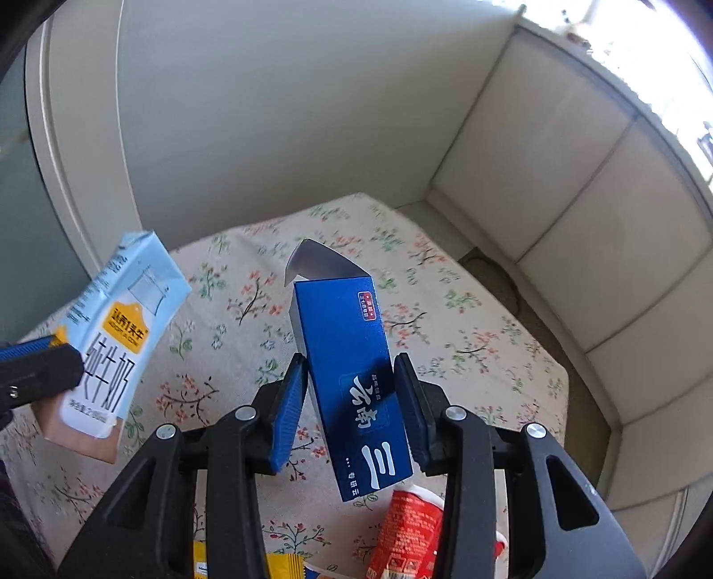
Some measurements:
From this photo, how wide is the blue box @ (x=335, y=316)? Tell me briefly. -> The physical width of the blue box @ (x=335, y=316) comes out to 3.4 cm.
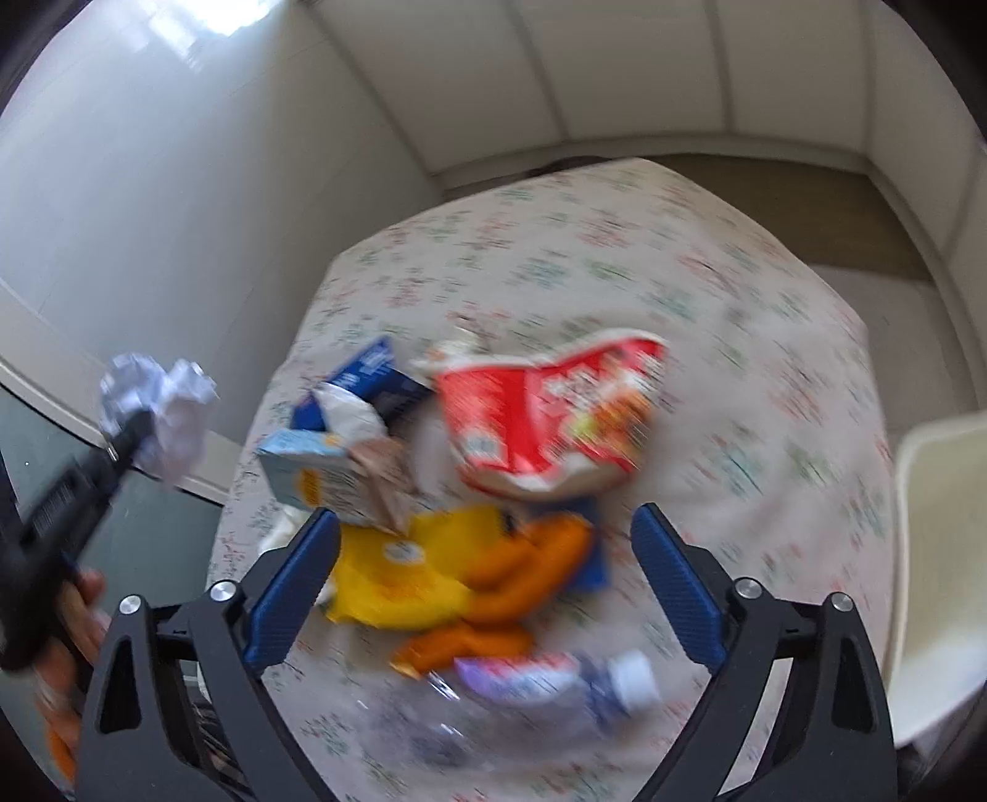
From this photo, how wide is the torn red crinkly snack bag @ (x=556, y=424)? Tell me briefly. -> The physical width of the torn red crinkly snack bag @ (x=556, y=424) comes out to 11.0 cm.
